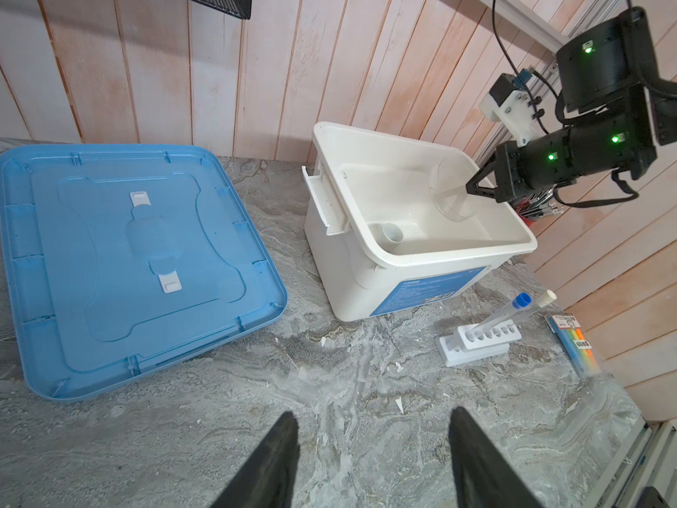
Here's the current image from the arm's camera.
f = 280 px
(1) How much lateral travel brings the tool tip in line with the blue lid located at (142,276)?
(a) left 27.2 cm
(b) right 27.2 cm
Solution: a
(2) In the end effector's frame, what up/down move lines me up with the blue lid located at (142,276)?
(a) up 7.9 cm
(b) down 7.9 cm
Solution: b
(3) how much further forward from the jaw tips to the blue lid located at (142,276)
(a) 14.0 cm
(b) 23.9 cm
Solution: b
